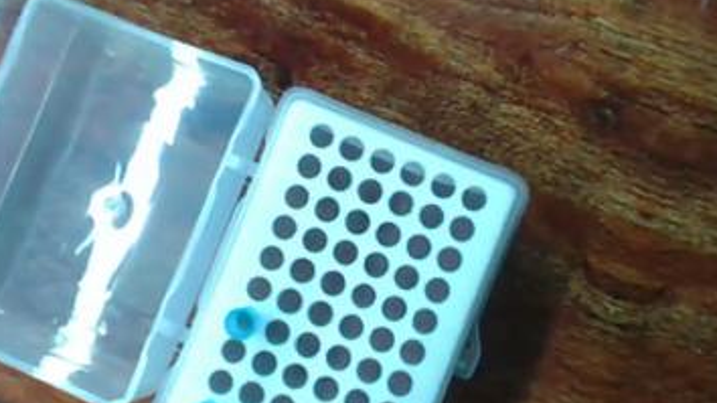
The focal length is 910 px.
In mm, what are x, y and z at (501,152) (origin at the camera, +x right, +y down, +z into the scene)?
(55, -19, 351)

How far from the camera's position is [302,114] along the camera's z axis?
0.959ft

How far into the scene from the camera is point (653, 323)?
347 mm

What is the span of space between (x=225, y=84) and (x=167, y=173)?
0.04 m

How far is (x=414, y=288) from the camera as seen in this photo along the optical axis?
0.29 meters

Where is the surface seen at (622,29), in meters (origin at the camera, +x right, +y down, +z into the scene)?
(0.102, -0.066, 0.356)

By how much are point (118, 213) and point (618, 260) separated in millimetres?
191

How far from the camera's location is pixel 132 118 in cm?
34.8

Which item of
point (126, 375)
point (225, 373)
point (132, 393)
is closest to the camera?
point (225, 373)

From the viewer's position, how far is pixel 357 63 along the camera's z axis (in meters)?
0.35

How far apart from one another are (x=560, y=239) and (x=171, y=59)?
0.536 feet

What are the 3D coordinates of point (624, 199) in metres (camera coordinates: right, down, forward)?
(0.102, -0.001, 0.351)

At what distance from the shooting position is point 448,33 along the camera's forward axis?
1.163 feet

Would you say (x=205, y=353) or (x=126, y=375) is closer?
(x=205, y=353)

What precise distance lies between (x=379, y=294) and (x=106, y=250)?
0.12 meters

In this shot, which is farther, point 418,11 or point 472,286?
point 418,11

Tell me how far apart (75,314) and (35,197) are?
47 mm

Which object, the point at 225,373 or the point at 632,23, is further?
the point at 632,23

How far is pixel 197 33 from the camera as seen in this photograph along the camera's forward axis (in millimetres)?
352

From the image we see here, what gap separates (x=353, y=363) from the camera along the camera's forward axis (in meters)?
0.29

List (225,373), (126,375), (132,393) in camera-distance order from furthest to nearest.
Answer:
(126,375), (132,393), (225,373)

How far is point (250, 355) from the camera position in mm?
286

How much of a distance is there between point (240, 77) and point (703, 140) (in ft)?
0.59
